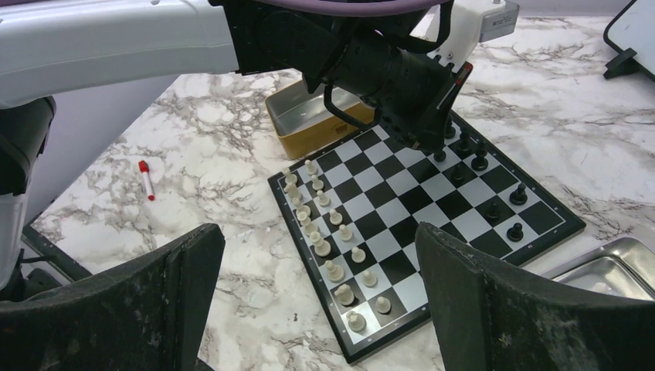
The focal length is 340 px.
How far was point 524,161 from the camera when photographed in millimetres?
421

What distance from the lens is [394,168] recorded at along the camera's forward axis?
17.73 inches

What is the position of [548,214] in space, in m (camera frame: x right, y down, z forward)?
(0.237, 0.029, 0.358)

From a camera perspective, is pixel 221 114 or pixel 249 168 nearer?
pixel 249 168

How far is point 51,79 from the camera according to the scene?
0.227 meters

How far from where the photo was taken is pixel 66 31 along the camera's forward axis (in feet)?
0.688

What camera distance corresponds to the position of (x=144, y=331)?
0.087m

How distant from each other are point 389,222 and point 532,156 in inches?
7.96

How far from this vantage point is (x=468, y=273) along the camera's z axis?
0.092 meters

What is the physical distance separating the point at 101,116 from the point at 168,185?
311mm

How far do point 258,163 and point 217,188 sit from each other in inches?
3.08

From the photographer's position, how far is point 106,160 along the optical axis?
2.253 ft

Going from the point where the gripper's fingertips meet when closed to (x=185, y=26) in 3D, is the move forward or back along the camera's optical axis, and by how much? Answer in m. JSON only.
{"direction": "forward", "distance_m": 0.071}

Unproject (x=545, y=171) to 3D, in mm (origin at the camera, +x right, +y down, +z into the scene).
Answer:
(264, -20, 405)

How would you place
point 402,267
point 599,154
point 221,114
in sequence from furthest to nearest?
point 221,114 → point 599,154 → point 402,267

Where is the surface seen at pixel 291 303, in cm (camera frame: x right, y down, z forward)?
(-4.5, 13.8, 40.0)

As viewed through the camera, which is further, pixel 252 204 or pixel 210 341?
pixel 252 204

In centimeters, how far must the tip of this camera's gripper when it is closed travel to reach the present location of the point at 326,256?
26.2

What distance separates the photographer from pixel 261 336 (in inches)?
15.26

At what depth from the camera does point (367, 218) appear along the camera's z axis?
418 millimetres

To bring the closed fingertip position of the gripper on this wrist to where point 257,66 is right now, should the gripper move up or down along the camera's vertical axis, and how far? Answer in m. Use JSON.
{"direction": "up", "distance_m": 0.109}

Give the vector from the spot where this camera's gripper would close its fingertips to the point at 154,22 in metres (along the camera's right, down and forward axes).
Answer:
(-0.108, -0.126, 0.067)

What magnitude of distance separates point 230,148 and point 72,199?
335 millimetres

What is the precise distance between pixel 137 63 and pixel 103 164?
21.94 inches

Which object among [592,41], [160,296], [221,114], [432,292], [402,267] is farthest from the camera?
[221,114]

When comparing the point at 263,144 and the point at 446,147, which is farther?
the point at 263,144

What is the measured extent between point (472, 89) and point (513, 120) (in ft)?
0.291
